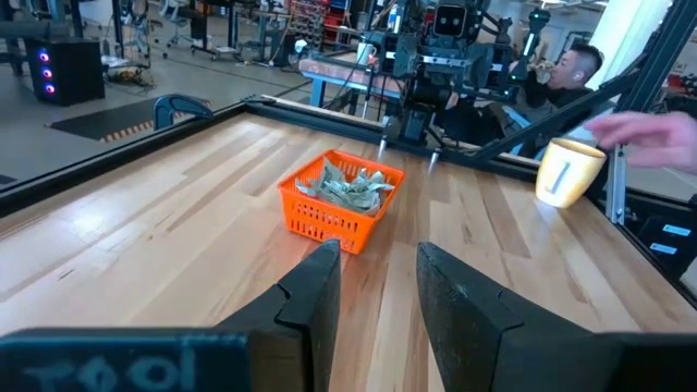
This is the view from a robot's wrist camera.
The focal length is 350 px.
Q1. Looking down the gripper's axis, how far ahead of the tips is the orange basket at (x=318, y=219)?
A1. Still 24.3 cm.

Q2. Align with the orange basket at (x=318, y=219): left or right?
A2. I'd say left.

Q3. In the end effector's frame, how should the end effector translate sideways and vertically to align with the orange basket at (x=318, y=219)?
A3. The gripper should go 4.5 cm left and 9.1 cm down.

